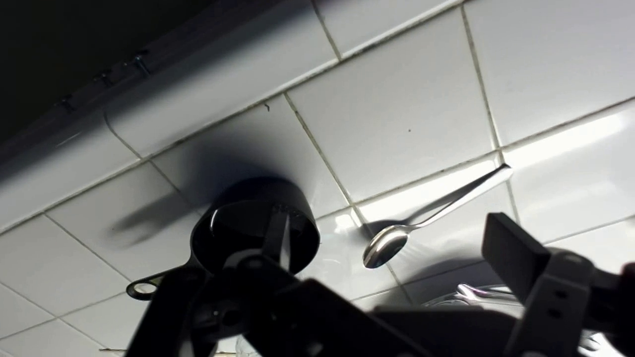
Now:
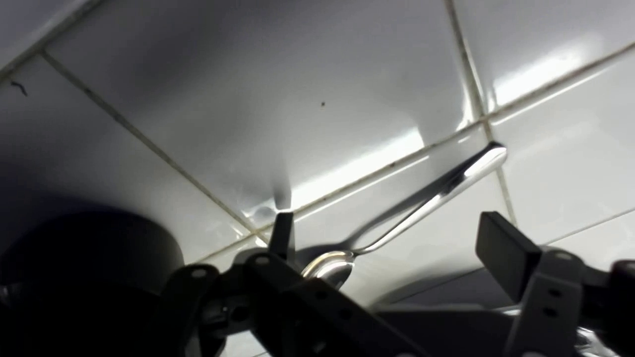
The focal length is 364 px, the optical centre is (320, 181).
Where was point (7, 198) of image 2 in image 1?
[231, 163]
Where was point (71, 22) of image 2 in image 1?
[304, 81]
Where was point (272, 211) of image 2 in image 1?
[366, 192]
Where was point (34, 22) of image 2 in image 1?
[289, 80]
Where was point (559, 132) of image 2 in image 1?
[546, 163]
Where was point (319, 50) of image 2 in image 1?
[413, 103]
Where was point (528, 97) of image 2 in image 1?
[525, 139]
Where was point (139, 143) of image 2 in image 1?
[309, 141]
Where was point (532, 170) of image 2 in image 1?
[530, 185]
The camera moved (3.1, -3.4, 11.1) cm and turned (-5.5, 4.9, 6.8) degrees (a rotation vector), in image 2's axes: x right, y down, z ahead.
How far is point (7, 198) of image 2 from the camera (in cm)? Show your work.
Same point in image 1: (231, 163)
Lens distortion: small
Corrected for the turn = (231, 163) rotated by (5.5, -4.9, -6.8) degrees = (193, 140)
Shift in x = 193 − 7 = 186 px
Pixels from centre = 193 − 320 = -127 px
Depth = (focal length × move right − pixels from centre × move ahead) ÷ shift = (364 × 3.1 − (-127) × 11.1) ÷ 186 = (1128.4 − (-1409.7)) ÷ 186 = 2538.1 ÷ 186 = 13.6 cm
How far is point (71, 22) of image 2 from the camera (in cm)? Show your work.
Same point in image 1: (304, 81)
Lens distortion: small
Corrected for the turn = (304, 81) rotated by (5.5, -4.9, -6.8) degrees = (257, 46)
Shift in x = 257 − 71 = 186 px
Pixels from centre = 257 − 320 = -63 px
Depth = (focal length × move right − pixels from centre × move ahead) ÷ shift = (364 × 3.1 − (-63) × 11.1) ÷ 186 = (1128.4 − (-699.3)) ÷ 186 = 1827.7 ÷ 186 = 9.8 cm
